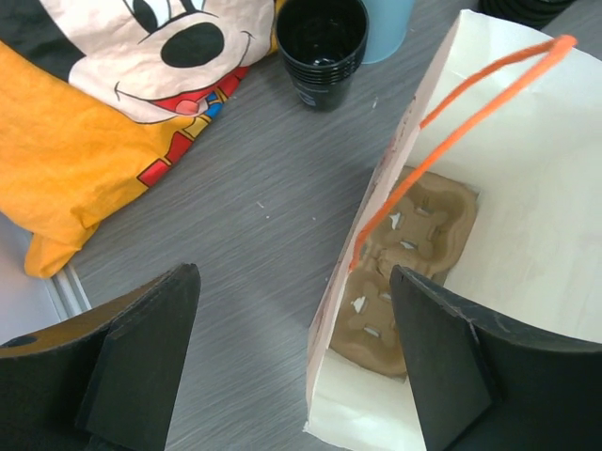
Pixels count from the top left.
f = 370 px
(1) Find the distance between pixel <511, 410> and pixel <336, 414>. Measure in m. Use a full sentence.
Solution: The estimated distance from pixel <336, 414> to pixel <511, 410> is 0.137 metres.
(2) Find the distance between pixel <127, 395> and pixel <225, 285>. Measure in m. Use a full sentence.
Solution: The estimated distance from pixel <225, 285> to pixel <127, 395> is 0.361 metres.
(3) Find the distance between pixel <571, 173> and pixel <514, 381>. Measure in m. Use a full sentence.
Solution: The estimated distance from pixel <514, 381> to pixel <571, 173> is 0.226 metres.
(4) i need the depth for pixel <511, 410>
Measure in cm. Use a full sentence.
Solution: The estimated depth of pixel <511, 410> from the camera is 6.5 centimetres.
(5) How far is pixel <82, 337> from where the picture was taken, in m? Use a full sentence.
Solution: Seen from the camera, pixel <82, 337> lies at a depth of 0.074 metres.
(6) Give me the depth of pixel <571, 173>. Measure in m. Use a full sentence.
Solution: From where the picture was taken, pixel <571, 173> is about 0.234 metres away.
